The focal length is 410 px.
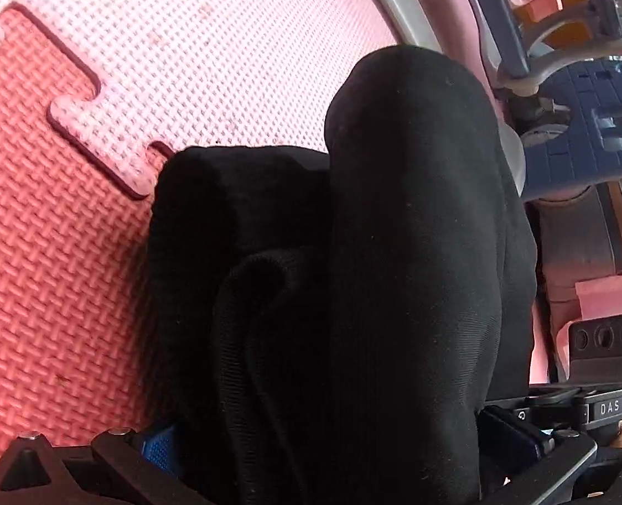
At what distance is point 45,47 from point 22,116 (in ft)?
0.102

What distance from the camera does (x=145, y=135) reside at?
0.151m

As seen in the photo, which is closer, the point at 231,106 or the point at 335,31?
the point at 231,106

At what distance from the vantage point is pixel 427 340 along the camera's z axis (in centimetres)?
8.4

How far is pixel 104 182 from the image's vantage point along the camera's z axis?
137mm

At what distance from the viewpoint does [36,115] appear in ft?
0.377

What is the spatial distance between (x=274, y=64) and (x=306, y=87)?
0.029 meters

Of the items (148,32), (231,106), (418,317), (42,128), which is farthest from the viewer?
(231,106)

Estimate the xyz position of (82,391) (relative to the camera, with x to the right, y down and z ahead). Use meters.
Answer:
(-0.078, 0.043, 0.118)

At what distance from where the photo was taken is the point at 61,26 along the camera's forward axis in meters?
0.120

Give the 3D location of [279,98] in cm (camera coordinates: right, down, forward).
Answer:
(-1.9, -8.7, 22.0)

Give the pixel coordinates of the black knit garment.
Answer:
(409,270)

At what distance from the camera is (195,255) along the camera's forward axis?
4.92 inches

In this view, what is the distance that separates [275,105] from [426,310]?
16.8 centimetres

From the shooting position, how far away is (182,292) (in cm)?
12.4

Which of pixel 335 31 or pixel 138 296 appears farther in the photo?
pixel 335 31

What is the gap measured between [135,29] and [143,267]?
104mm

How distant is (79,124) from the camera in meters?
0.128
